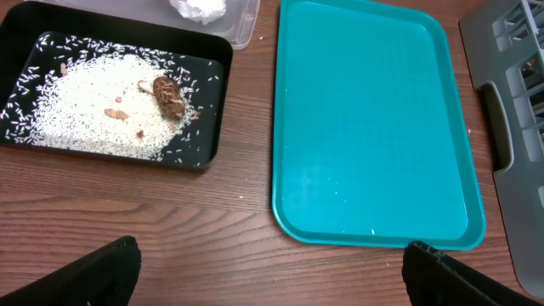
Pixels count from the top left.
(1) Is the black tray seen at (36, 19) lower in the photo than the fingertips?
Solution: No
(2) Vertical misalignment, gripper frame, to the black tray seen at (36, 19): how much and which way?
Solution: Up 7.2 centimeters
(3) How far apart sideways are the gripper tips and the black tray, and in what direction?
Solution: Left 30.1 centimeters
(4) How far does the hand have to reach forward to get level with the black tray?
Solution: 31.6 centimeters
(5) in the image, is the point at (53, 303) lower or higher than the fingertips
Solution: Lower
